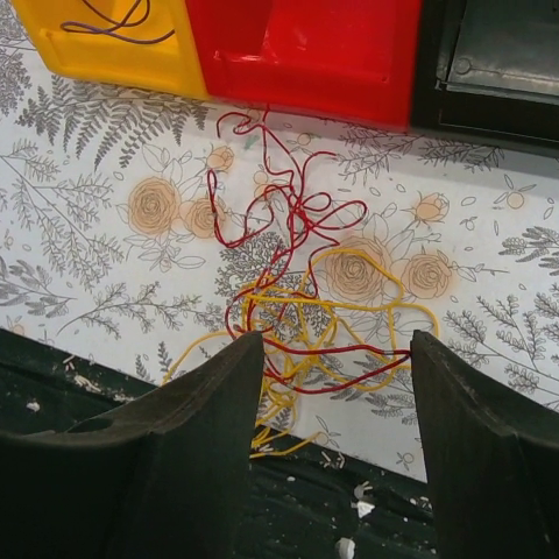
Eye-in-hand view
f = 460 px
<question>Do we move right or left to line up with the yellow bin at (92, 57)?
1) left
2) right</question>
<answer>1)</answer>
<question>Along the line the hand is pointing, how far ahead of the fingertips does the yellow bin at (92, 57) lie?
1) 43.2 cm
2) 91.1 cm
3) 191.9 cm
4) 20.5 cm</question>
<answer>4)</answer>
